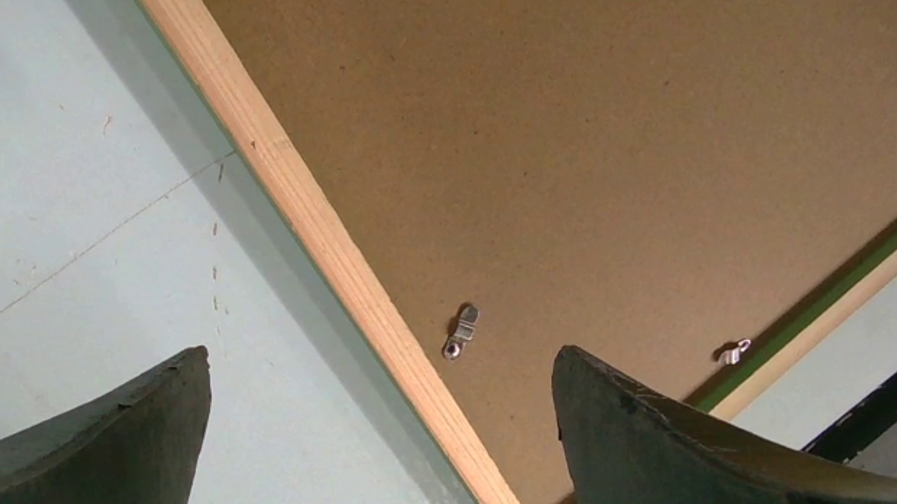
[INFO] the board at 606,126 separation from fingertips: 6 inches
